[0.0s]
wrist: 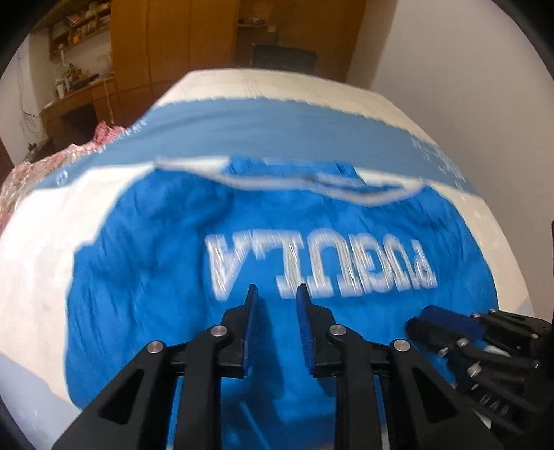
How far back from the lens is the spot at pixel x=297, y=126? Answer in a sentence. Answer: The z-distance from the camera to the spot at pixel x=297, y=126 is 15.4 in.
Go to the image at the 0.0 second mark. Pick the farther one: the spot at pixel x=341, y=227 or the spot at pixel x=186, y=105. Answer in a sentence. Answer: Given the spot at pixel x=341, y=227 and the spot at pixel x=186, y=105, the farther one from the lens is the spot at pixel x=186, y=105.
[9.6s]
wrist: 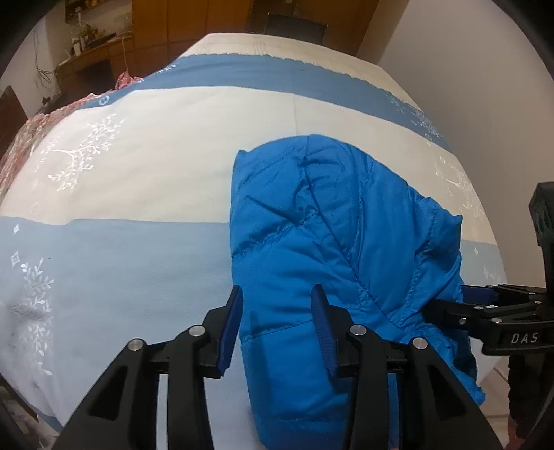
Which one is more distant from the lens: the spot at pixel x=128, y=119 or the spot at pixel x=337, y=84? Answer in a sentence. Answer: Out of the spot at pixel x=128, y=119 and the spot at pixel x=337, y=84, the one further from the camera is the spot at pixel x=337, y=84.
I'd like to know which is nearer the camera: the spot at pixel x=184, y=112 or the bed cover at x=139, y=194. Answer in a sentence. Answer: Between the bed cover at x=139, y=194 and the spot at pixel x=184, y=112, the nearer to the camera turns out to be the bed cover at x=139, y=194.
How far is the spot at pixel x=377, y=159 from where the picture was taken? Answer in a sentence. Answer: The distance from the camera to the spot at pixel x=377, y=159 is 14.4 in.
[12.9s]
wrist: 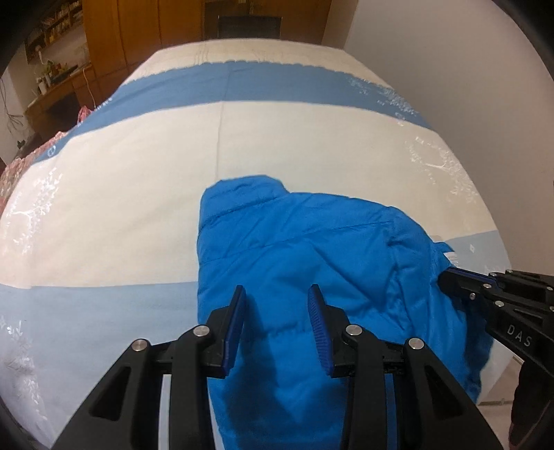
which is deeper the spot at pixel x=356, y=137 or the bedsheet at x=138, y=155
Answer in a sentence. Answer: Given the spot at pixel x=356, y=137 and the bedsheet at x=138, y=155, the farther one from the lens is the spot at pixel x=356, y=137.
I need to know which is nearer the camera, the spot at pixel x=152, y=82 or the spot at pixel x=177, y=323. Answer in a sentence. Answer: Comparing the spot at pixel x=152, y=82 with the spot at pixel x=177, y=323, the nearer to the camera is the spot at pixel x=177, y=323.
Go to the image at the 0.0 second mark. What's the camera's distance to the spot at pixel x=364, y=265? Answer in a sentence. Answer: The spot at pixel x=364, y=265 appears at a camera distance of 6.7 in.
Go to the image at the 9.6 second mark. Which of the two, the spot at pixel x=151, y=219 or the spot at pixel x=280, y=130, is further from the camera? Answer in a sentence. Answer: Depth comparison of the spot at pixel x=151, y=219 and the spot at pixel x=280, y=130: the farther is the spot at pixel x=280, y=130.
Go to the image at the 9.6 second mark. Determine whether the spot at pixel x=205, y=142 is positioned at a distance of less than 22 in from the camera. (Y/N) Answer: Y.
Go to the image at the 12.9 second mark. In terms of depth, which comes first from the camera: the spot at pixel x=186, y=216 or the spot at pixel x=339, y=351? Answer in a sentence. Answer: When the spot at pixel x=186, y=216 and the spot at pixel x=339, y=351 are compared by distance to the camera, the closer is the spot at pixel x=339, y=351.
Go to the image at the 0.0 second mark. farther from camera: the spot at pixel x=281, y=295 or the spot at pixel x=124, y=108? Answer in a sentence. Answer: Between the spot at pixel x=281, y=295 and the spot at pixel x=124, y=108, the one lying at greater depth is the spot at pixel x=124, y=108.
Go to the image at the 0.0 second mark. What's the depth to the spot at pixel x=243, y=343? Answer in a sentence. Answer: Relative to the camera, the spot at pixel x=243, y=343 sits at a depth of 2.9 in.
